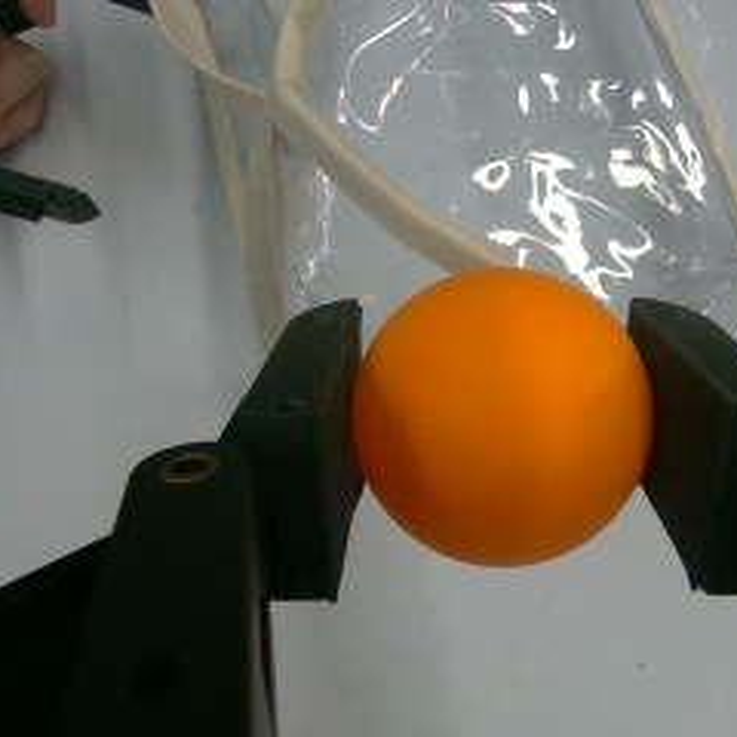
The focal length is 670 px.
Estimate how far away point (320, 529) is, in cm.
8.0
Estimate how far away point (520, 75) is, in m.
0.355
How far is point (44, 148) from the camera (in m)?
0.352
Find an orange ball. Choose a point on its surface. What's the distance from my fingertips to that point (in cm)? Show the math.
Where the fingertips would meet: at (500, 407), depth: about 11.2 cm
Orange ball: at (499, 391), depth: about 8.6 cm
Forward = object depth - fingertip depth = 8.6 - 11.2 = -2.6 cm
Right of the fingertips: about -0.2 cm
Down from the fingertips: about -0.4 cm
Straight-line distance = sqrt(forward^2 + right^2 + down^2) = sqrt((-2.6)^2 + (-0.2)^2 + (-0.4)^2) = 2.6 cm
